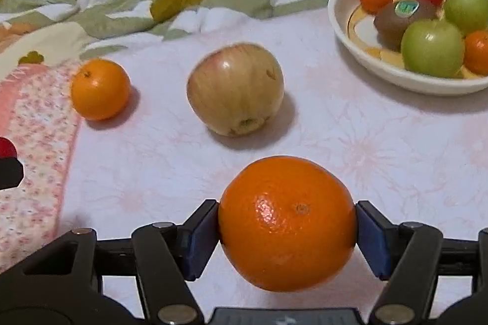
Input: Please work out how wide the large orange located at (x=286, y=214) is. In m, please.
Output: About 0.047 m across.
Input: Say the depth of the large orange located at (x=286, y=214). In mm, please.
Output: Approximately 115 mm.
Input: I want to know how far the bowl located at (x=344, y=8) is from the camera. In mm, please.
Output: Looks like 366 mm.
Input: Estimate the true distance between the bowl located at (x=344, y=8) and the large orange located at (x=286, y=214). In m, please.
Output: Roughly 0.296 m in a straight line.
